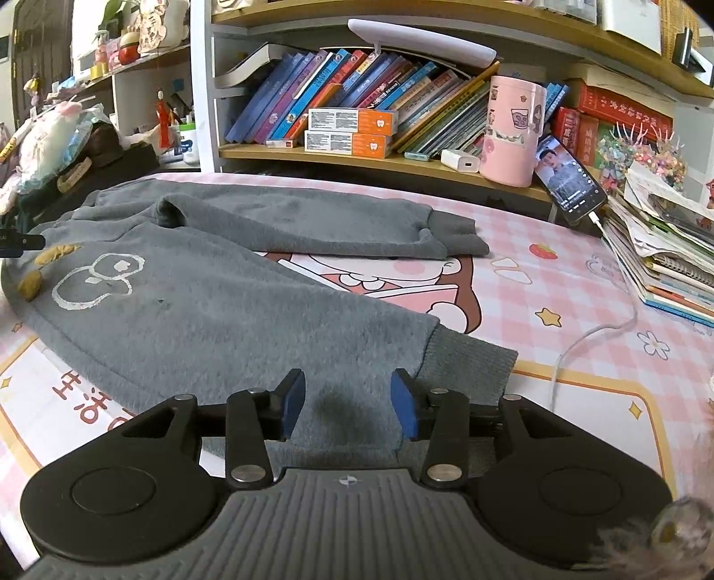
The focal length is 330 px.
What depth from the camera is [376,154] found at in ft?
1.681

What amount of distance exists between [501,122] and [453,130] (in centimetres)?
11.6

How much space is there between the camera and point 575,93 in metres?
0.397

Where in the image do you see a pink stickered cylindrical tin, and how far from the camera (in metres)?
[512,130], 0.383 metres

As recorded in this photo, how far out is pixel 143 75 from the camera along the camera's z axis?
2.288 ft

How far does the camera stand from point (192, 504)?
0.145 feet

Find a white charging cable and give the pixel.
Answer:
(595,220)

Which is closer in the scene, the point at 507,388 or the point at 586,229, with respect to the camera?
the point at 507,388

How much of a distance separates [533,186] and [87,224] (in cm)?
67.4

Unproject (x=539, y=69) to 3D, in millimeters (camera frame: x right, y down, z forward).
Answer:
(358, -417, 425)

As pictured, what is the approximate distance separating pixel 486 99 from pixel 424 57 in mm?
123

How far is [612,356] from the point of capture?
20.3 centimetres

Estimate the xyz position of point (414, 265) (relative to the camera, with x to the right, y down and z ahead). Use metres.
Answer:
(0.066, -0.030, 0.307)

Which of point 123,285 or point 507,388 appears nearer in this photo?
point 507,388

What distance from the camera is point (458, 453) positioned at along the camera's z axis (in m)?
0.062

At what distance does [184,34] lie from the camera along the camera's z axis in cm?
47.7

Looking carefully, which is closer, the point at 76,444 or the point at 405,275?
the point at 76,444

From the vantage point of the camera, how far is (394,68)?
464 mm

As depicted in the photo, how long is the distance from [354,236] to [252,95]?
54.4 cm
